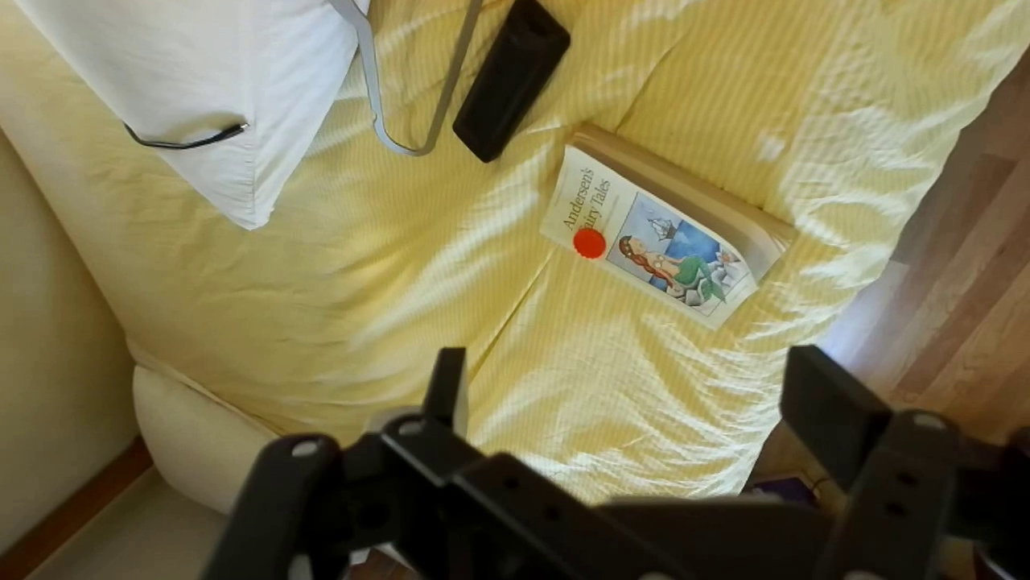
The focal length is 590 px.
Measured along its longest side, the novel is about 0.19 m.
